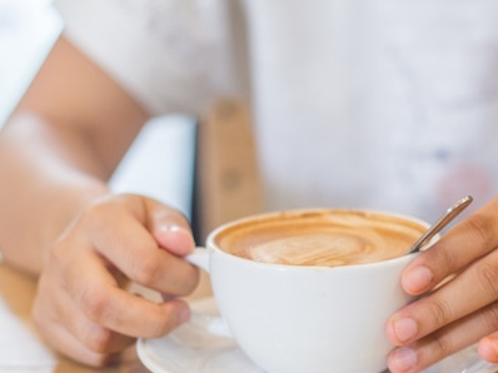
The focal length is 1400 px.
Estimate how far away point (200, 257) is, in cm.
63.6
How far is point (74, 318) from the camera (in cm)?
65.8
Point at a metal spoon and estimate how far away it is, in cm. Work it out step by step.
Pixel: (441, 223)
Edges: (408, 253), (471, 195)
Apparent size = √((471 - 408)² + (253 - 195)²) = 86 px
True size ≈ 3.6 cm
Distance from the camera = focal length · true size / apparent size = 1400 · 3.6 / 86 = 58.6 cm
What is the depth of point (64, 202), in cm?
75.9
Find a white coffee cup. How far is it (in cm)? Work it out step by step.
Pixel: (308, 309)
Edges: (188, 259), (383, 327)
Apparent size = √((383 - 188)² + (327 - 259)²) = 207 px
True size ≈ 8.7 cm
Distance from the camera = focal length · true size / apparent size = 1400 · 8.7 / 207 = 58.8 cm
